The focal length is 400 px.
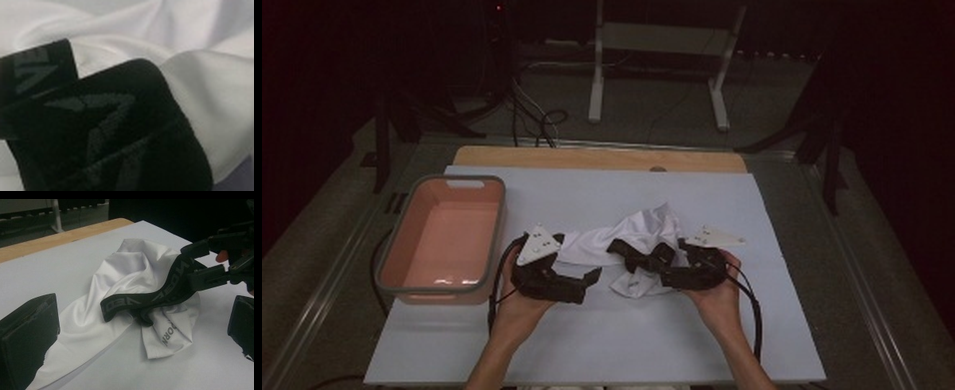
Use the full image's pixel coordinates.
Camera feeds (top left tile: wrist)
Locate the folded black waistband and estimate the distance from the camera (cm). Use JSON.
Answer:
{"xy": [109, 159], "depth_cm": 8.0}

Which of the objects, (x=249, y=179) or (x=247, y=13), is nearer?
(x=249, y=179)

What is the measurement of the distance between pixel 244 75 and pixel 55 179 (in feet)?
0.18

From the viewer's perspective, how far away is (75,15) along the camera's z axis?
0.26 metres

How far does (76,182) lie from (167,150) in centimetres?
2.1

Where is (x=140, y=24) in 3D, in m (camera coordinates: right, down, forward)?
(0.007, -0.041, 0.231)

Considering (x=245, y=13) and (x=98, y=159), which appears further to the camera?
(x=245, y=13)

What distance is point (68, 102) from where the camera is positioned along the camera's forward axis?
84mm

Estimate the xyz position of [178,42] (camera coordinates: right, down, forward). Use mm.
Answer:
(27, -28, 217)

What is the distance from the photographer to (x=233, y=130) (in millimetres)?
95

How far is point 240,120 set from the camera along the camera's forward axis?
97 mm

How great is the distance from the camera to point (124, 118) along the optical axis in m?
0.08

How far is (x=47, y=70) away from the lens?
0.17 meters

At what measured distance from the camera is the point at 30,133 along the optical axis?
81mm

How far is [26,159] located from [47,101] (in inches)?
0.52

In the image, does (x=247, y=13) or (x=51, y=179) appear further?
(x=247, y=13)

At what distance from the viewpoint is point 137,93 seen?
86 mm
